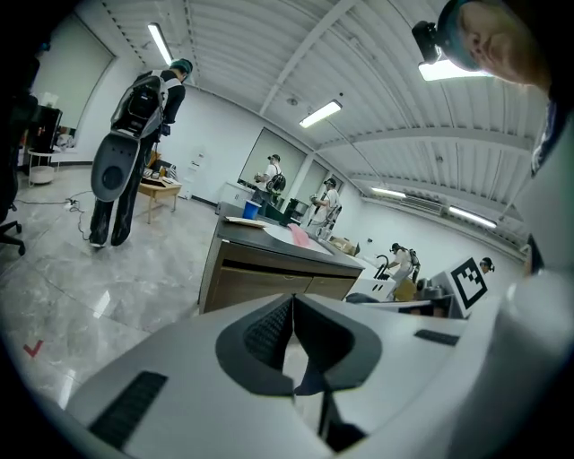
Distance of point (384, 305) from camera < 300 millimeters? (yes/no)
Yes.
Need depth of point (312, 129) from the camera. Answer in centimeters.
301.7 centimeters.
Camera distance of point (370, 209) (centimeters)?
498.8 centimeters.
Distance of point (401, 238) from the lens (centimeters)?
375.8 centimeters.
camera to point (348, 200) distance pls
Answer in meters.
5.049 meters.
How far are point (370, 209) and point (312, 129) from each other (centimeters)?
377.4 centimeters.
